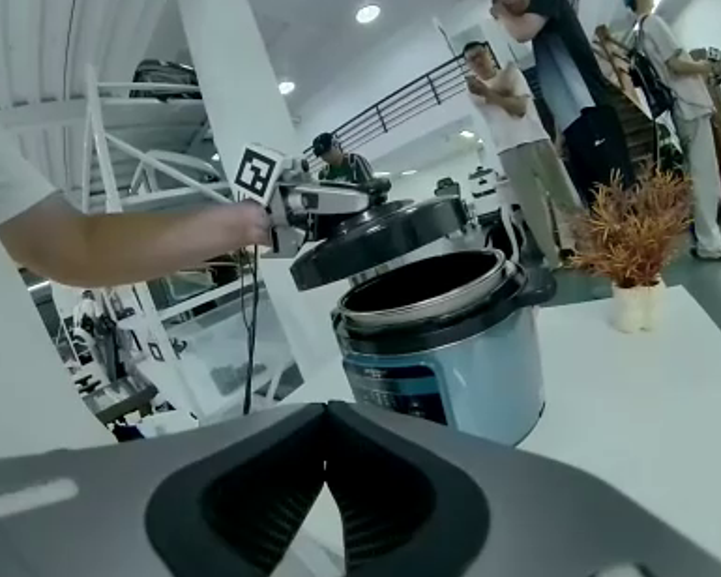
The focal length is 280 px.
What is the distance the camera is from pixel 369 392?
0.295 metres

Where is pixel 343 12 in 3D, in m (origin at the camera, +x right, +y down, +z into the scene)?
(-0.208, -5.734, 4.388)

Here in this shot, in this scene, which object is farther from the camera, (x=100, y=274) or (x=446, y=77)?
(x=446, y=77)

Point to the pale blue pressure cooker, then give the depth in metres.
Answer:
[450,353], 0.250 metres

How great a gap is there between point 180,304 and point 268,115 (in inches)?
31.66

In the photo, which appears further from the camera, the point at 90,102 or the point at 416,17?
the point at 416,17

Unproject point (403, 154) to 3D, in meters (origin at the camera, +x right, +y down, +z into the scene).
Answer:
(1.081, -3.203, 6.391)

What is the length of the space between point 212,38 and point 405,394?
140.8 centimetres

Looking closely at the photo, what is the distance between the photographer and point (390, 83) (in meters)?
5.590

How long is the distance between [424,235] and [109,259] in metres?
0.433

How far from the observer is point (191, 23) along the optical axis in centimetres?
83.6

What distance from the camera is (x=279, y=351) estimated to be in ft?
4.105

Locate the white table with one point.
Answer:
[688,379]

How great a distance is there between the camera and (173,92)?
0.901m

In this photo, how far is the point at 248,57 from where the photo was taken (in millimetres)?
911

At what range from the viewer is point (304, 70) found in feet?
18.774

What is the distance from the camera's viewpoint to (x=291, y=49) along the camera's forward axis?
5331mm

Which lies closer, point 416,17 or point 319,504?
point 319,504

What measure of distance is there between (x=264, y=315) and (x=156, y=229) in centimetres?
88.4
